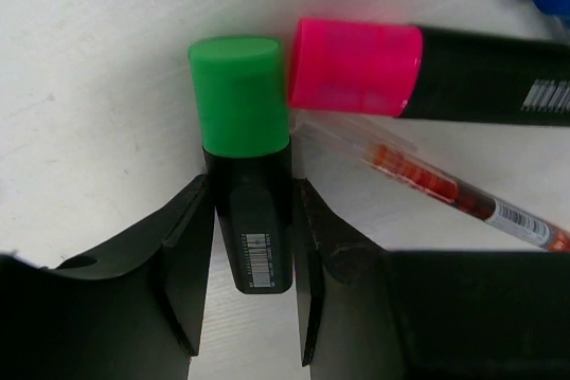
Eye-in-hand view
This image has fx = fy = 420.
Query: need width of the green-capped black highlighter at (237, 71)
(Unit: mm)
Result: 26 mm or so.
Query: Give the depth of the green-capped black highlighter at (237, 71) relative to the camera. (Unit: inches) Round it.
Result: Maybe 4 in.
